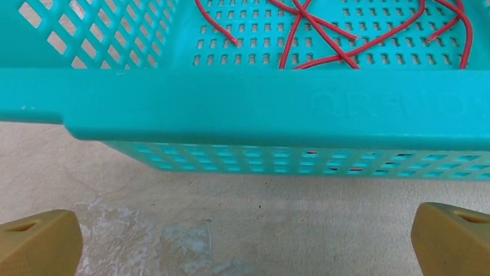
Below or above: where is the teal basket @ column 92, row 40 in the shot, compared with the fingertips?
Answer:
Above.
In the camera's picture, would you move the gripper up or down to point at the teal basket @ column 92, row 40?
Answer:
Up.
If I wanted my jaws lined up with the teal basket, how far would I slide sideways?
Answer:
67 millimetres left.
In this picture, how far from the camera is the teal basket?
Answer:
148 millimetres.
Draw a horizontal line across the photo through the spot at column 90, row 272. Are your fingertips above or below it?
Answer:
Above.
